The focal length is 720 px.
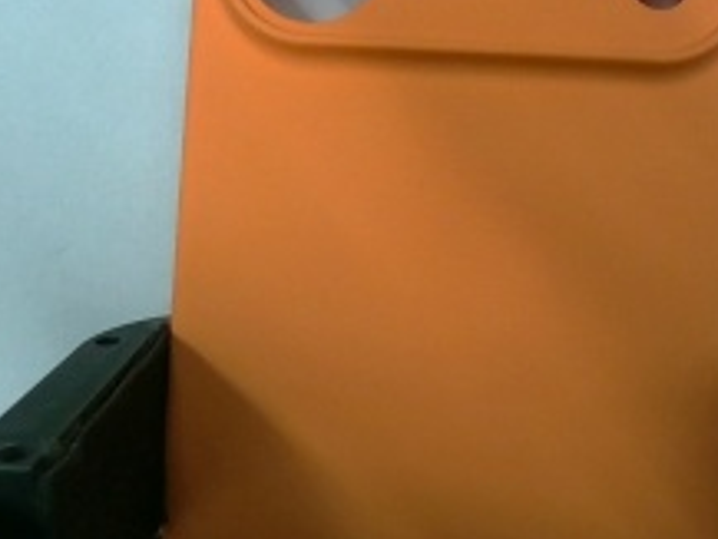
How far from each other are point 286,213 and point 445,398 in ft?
0.091

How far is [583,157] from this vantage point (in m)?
0.082

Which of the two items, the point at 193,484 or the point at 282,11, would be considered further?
the point at 282,11

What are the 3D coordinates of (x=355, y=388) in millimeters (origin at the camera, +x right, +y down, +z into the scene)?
(0, 14, 81)

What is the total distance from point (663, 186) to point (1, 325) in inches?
3.57

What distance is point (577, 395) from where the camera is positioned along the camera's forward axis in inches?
3.10

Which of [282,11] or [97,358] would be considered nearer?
[97,358]

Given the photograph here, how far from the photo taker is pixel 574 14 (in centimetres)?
8.2

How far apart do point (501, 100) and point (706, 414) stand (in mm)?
42

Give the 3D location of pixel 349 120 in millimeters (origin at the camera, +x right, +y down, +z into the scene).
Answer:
(-1, -17, 84)

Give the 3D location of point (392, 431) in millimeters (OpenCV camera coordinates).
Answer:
(4, 18, 80)

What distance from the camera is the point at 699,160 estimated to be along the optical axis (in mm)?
81

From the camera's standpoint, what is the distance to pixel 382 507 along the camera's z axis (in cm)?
7.8

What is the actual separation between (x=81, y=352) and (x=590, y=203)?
0.059 m

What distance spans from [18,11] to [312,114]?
0.177 ft

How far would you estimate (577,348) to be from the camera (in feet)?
0.261

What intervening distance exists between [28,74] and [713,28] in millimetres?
92

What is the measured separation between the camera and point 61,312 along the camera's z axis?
10.4cm

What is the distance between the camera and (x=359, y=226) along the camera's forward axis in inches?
3.26

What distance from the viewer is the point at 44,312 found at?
4.09 inches

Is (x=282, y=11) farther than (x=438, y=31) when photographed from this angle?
Yes
